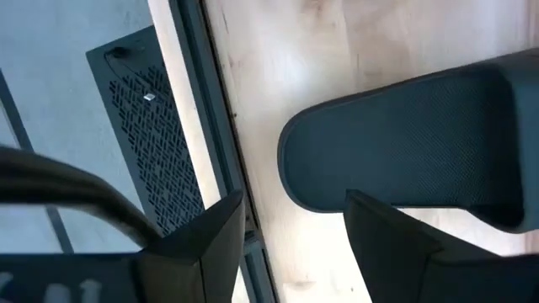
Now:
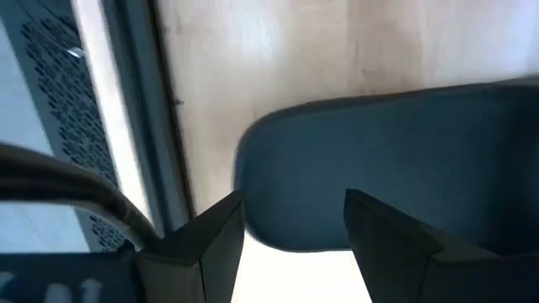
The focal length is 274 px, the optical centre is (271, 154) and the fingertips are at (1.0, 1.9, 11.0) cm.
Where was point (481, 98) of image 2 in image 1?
[458, 77]
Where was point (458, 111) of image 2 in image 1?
[441, 90]
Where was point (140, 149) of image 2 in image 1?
[211, 149]
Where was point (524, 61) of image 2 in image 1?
[494, 43]
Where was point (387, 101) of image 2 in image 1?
[382, 91]
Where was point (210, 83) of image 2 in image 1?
[256, 100]
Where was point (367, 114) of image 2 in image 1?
[371, 103]
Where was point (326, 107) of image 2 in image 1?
[336, 101]
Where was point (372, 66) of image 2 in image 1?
[372, 70]
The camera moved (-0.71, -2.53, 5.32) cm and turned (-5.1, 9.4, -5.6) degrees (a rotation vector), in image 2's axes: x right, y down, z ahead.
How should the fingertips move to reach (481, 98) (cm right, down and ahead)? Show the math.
In image 1: (458, 77)
Lens distortion: small
Without the rotation = (458, 77) rotated by (5.1, -9.4, 5.6) degrees = (409, 74)
Shift in x = 409 - 481 = -72 px
Pixels from centre = 409 - 271 = 138 px
Depth = (focal length * move right - pixels from centre * move ahead) / shift = (274 * (-0.71) - 138 * 5.32) / (-72) = (-194.54 - 734.16) / (-72) = -928.7 / (-72) = 12.9 cm
Right of the camera = (x - centre x) * depth / focal length = (481 - 271) * 12.9 / 274 = 9.9 cm
Down from the camera = (y - centre y) * depth / focal length = (98 - 154) * 12.9 / 274 = -2.6 cm
Offset = (right, down, depth) - fingertips = (9.9, -2.6, 12.9) - (1.0, 1.9, 11.0) = (8.9, -4.5, 1.9) cm
If I closed now, would that point be between the fingertips? no
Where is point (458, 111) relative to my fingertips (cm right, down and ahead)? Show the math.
In image 1: (441, 90)
Lens distortion: small
Without the rotation = (441, 90) rotated by (5.1, -9.4, 5.6) degrees = (393, 84)
Shift in x = 393 - 458 = -65 px
Pixels from centre = 393 - 271 = 122 px
Depth = (focal length * move right - pixels from centre * move ahead) / shift = (274 * (-0.71) - 122 * 5.32) / (-65) = (-194.54 - 649.04) / (-65) = -843.58 / (-65) = 13.0 cm
Right of the camera = (x - centre x) * depth / focal length = (458 - 271) * 13.0 / 274 = 8.9 cm
Down from the camera = (y - centre y) * depth / focal length = (111 - 154) * 13.0 / 274 = -2.0 cm
Offset = (right, down, depth) - fingertips = (8.9, -2.0, 13.0) - (1.0, 1.9, 11.0) = (7.9, -3.9, 2.0) cm
If I closed now, would that point be between the fingertips? no
